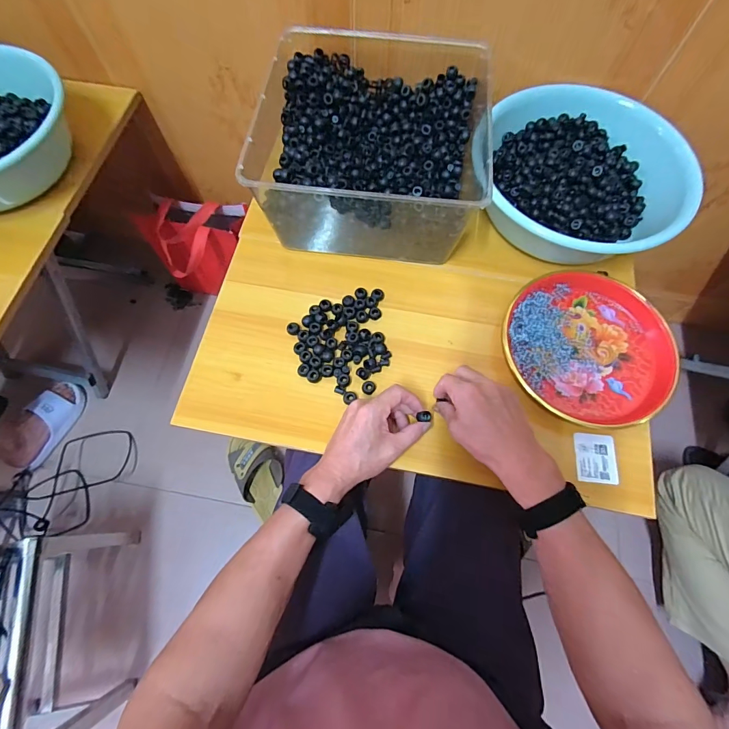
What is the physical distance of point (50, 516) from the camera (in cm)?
82.0

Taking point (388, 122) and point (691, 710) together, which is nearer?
point (691, 710)

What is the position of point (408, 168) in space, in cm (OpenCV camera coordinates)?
(6.3, -27.9, 54.9)

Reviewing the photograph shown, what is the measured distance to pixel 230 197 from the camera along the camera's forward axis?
88.7cm

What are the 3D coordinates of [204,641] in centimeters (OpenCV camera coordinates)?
(-12.8, 22.2, 30.9)

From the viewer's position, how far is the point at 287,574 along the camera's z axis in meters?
0.367

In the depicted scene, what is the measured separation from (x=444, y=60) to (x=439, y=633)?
30.02 inches

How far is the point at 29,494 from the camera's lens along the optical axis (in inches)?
33.35

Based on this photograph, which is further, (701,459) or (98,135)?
(701,459)

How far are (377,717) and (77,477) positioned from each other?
0.891 metres

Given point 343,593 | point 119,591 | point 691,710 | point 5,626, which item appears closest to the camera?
point 691,710

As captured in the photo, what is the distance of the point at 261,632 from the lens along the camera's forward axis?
33.7cm

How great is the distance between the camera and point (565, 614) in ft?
1.135

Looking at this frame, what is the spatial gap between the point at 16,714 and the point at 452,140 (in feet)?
3.194

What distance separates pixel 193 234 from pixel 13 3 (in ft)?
1.277

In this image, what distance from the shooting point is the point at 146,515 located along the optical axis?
878mm

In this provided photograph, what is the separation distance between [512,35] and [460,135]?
136mm

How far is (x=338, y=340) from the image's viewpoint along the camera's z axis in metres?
0.520

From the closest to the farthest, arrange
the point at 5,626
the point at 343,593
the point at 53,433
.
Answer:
the point at 343,593, the point at 5,626, the point at 53,433

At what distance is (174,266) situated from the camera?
84.5 centimetres

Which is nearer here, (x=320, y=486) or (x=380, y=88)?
(x=320, y=486)

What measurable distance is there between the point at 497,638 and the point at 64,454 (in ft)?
3.180

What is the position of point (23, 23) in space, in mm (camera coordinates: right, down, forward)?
(-521, -521, 589)
